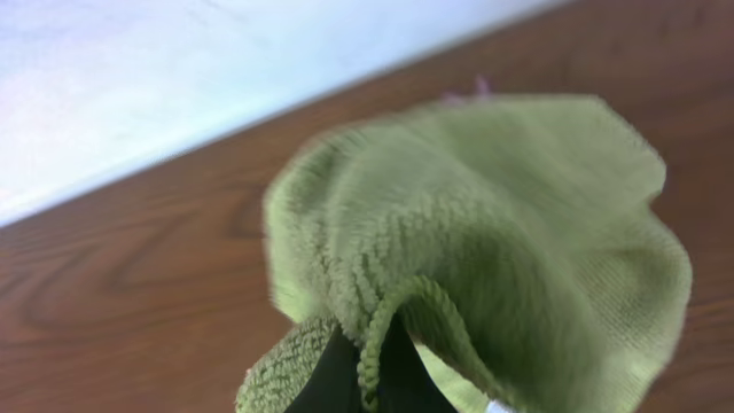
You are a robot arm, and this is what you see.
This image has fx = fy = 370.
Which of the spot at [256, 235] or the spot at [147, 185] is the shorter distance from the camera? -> the spot at [256, 235]
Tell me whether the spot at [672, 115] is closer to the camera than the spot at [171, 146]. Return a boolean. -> true
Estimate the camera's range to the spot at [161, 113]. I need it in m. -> about 0.351 m
